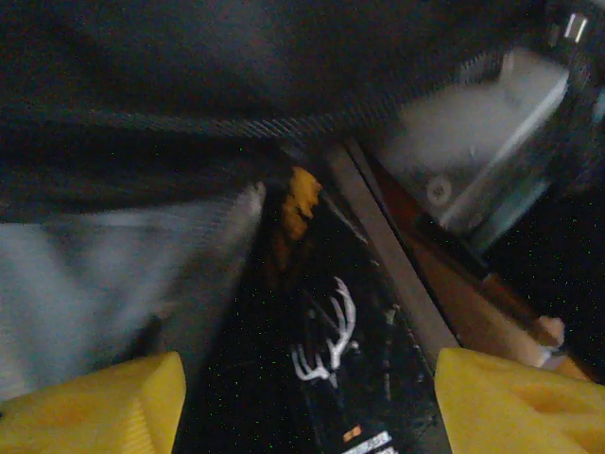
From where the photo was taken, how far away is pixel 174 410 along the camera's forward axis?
88mm

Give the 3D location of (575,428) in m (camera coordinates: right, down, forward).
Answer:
(0.043, 0.032, 0.058)

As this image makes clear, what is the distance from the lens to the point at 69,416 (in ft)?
0.226

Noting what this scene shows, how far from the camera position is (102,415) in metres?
0.063

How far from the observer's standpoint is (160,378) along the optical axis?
0.262 feet

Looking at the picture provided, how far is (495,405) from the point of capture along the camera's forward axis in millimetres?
66

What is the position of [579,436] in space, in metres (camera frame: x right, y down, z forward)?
(0.044, 0.033, 0.058)

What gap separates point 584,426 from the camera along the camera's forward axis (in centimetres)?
5.8

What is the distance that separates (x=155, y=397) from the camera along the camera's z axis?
7.7 cm

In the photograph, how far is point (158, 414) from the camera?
0.079 m

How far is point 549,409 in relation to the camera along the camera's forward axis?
0.071m

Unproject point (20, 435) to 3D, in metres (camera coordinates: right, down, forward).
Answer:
(-0.045, 0.033, 0.058)
